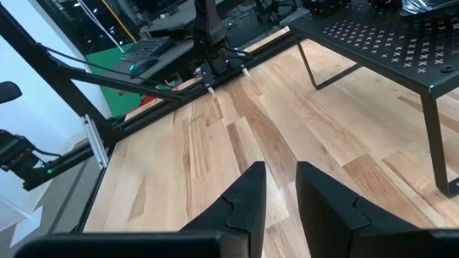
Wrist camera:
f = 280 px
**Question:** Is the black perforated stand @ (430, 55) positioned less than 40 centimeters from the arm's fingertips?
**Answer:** Yes

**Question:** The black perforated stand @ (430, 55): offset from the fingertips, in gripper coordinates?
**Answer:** 13.6 centimeters right, 2.9 centimeters up, 14.1 centimeters forward

